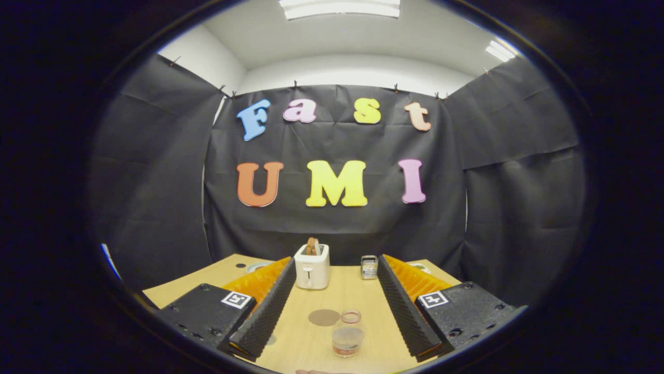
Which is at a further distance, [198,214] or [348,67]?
[348,67]

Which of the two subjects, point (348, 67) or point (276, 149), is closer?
point (276, 149)

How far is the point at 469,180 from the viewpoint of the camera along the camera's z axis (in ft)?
3.014

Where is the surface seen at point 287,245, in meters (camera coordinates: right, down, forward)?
(-0.281, 0.345, 0.907)

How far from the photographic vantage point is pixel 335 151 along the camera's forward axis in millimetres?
995

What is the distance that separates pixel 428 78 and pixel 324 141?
4.666 feet

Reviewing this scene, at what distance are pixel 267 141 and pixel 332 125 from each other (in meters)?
0.439

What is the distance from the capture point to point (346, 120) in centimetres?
102.6

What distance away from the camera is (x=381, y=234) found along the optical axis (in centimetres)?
92.1

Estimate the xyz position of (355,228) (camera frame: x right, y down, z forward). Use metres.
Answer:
(0.102, 0.221, 0.920)

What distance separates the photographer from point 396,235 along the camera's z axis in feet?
3.042

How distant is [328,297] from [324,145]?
90.8 cm

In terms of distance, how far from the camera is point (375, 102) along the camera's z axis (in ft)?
3.442

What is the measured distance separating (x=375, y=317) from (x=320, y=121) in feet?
3.861

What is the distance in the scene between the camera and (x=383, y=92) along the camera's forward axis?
42.14 inches

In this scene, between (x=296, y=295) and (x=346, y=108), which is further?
(x=346, y=108)

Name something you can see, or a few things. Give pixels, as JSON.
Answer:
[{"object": "bottle", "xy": [347, 337]}]

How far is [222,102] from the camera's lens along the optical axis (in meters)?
1.006
